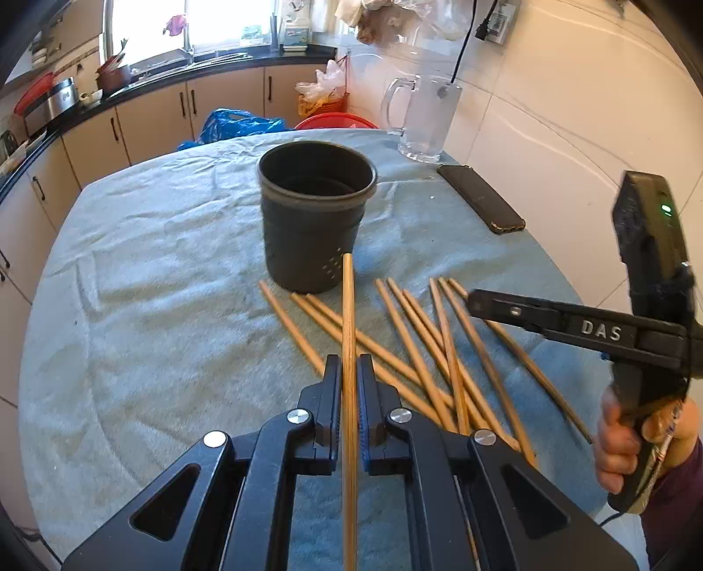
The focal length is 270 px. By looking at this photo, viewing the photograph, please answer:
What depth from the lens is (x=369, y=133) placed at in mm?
457

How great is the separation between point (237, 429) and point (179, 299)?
0.123 m

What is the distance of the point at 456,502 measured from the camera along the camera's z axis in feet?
0.144

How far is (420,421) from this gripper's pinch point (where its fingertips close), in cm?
5.8

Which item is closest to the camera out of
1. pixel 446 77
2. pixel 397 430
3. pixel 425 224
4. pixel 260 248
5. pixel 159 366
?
pixel 397 430

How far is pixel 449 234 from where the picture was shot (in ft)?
0.993

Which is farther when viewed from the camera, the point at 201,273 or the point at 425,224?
the point at 425,224

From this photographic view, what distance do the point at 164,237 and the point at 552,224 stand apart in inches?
24.61

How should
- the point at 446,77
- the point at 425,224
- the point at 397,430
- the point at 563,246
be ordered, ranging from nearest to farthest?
the point at 397,430
the point at 425,224
the point at 563,246
the point at 446,77

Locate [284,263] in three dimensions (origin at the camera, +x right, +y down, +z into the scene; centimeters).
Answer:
(-4.9, -2.2, 20.0)

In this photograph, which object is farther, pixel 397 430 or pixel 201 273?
pixel 201 273

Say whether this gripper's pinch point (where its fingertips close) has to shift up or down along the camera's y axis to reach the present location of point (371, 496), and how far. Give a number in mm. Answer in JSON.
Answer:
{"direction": "down", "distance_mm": 98}

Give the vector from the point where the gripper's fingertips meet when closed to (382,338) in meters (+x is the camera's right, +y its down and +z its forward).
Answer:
(0.026, 0.002, 0.081)

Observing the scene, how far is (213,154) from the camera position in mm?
352

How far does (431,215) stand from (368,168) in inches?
6.50

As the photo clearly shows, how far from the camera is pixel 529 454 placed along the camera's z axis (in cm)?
15.4

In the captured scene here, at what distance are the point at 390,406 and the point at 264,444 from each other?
1.87 inches

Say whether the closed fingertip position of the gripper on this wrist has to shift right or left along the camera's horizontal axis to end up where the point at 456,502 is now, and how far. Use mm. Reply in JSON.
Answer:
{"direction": "right", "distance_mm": 25}

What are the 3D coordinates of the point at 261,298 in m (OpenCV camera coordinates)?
(-0.073, 0.005, 0.216)

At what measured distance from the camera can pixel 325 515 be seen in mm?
128

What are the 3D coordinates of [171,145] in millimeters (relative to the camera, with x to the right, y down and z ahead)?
(-865, -716, 954)

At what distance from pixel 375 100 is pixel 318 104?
10.29 inches

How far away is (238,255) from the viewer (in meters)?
0.239

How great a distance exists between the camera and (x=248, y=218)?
0.271 m

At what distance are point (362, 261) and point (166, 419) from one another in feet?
0.714

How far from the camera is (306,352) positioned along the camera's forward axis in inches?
7.59

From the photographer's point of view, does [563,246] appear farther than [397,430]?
Yes
